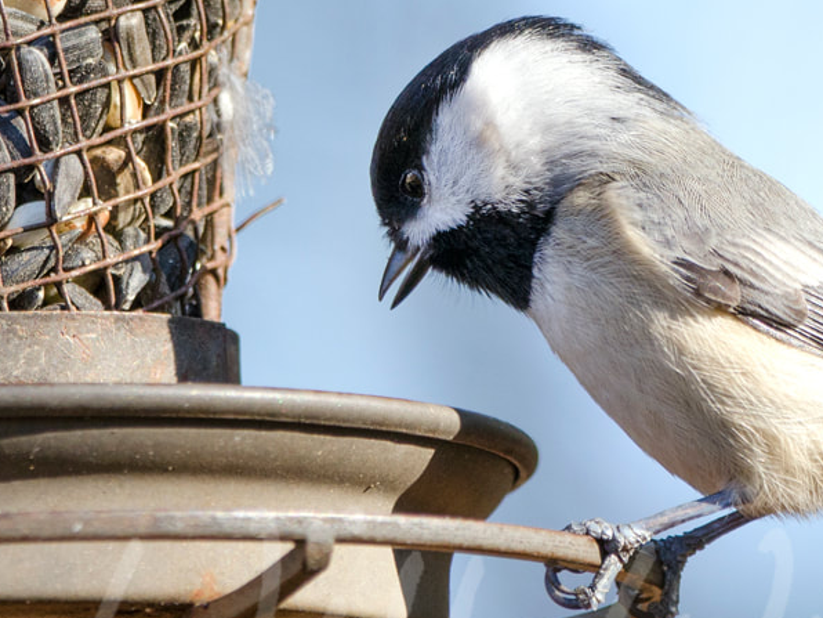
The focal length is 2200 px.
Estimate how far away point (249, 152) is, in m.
0.25
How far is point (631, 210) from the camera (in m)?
0.25
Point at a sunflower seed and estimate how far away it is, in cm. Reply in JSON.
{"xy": [37, 89], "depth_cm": 22.4}
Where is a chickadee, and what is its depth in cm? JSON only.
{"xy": [722, 307], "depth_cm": 25.0}
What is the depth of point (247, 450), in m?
0.20
